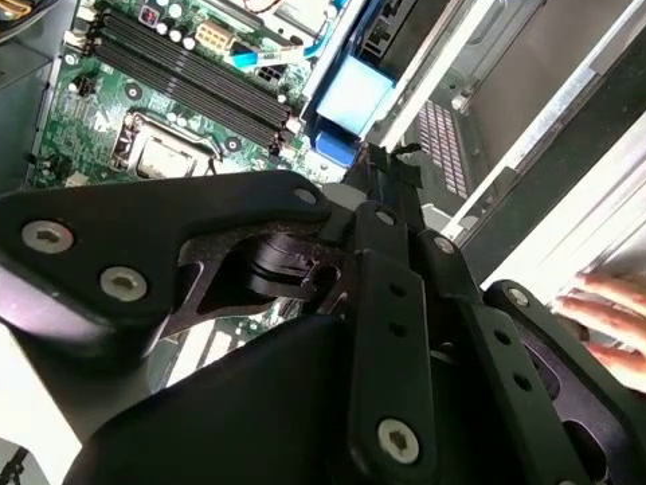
Question: Less than 0.2 metres between the lens and the spot at (458, 109)? (yes/no)
Answer: No

Question: Along the optical axis, what's the offset from the spot at (504, 411) to the spot at (429, 58)? (Unit: metres)
Answer: 0.121 metres

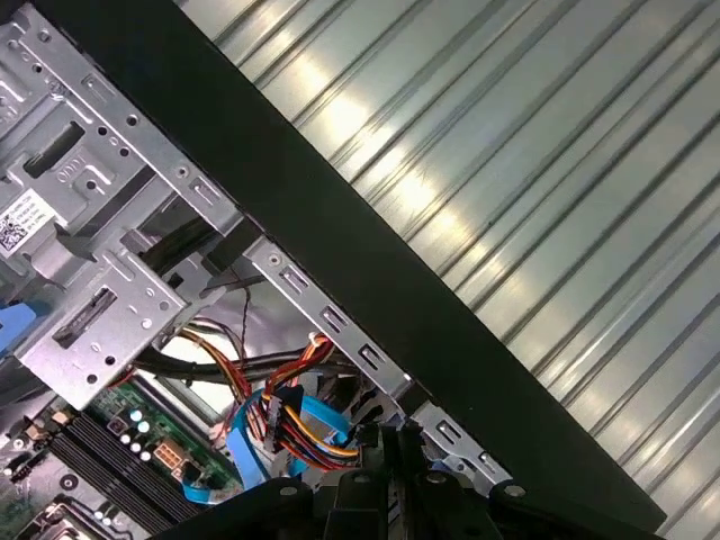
Question: Less than 0.6 metres between the lens and the spot at (412, 240)? (yes/no)
Answer: Yes

Question: Along the optical axis, what's the offset from the spot at (182, 170) to the spot at (467, 151)? (Unit: metres)
Answer: 0.189 metres

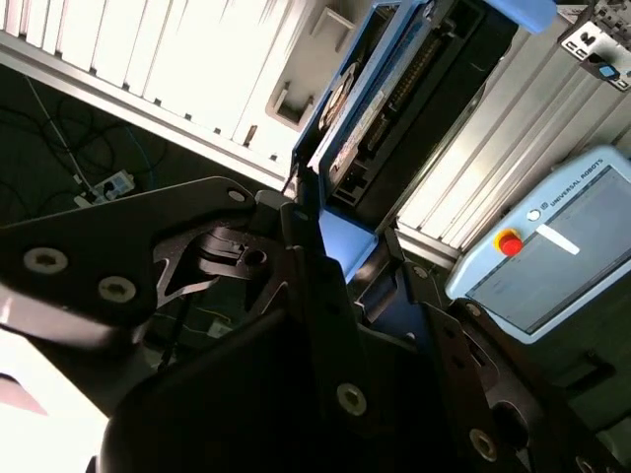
Question: Less than 0.8 metres between the lens and the spot at (570, 322)? (yes/no)
Answer: No

